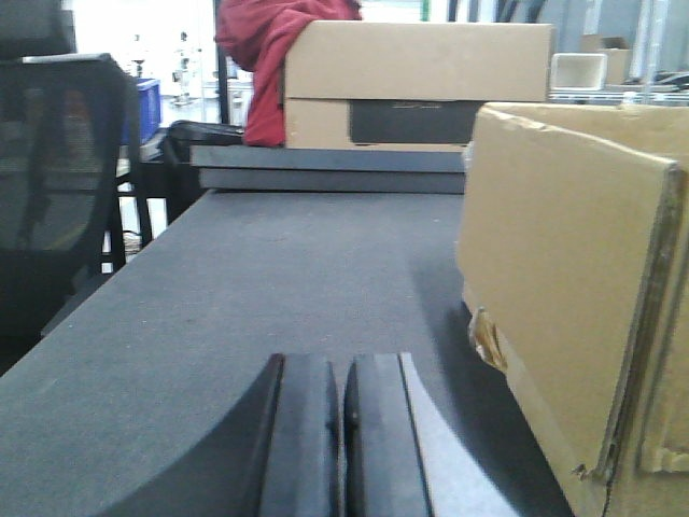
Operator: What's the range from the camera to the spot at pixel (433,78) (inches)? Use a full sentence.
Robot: The spot at pixel (433,78) lies at roughly 35.9 in from the camera.
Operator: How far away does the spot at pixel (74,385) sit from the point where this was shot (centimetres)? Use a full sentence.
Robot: The z-distance from the camera to the spot at pixel (74,385) is 40.1 cm.
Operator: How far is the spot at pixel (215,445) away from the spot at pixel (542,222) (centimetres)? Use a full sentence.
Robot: The spot at pixel (542,222) lies at a distance from the spot at pixel (215,445) of about 28.1 cm.
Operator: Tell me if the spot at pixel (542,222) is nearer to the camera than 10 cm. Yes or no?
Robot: No.
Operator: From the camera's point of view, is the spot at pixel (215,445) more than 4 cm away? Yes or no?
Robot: Yes.
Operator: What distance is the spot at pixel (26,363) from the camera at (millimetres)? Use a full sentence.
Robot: From where the picture was taken, the spot at pixel (26,363) is about 430 mm away.
